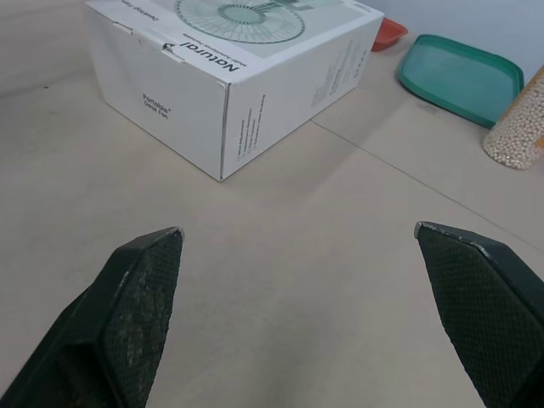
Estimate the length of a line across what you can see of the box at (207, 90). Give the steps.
Actual size: about 26.3 cm
Opposite edges: (102, 90), (348, 90)
Size in pixels = 348 - 102 = 246 px
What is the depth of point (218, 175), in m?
0.274
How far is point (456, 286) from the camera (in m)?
0.079
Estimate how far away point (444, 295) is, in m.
0.085
